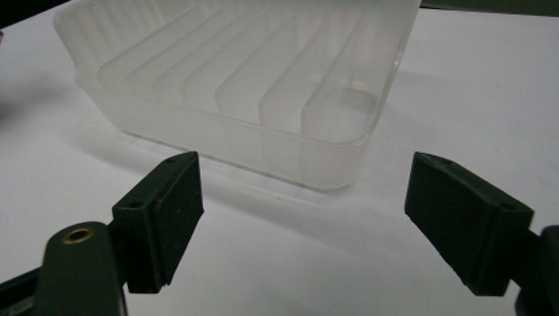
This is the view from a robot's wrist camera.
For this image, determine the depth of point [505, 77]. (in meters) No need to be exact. That's 0.26 m.
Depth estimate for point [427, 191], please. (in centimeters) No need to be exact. About 9 cm.
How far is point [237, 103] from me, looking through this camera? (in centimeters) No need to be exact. About 19 cm.
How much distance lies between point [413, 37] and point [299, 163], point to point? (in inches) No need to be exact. My estimate is 10 in.
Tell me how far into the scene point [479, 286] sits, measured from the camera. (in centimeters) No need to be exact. It's roughly 7 cm from the lens.
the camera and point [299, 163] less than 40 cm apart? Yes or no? yes
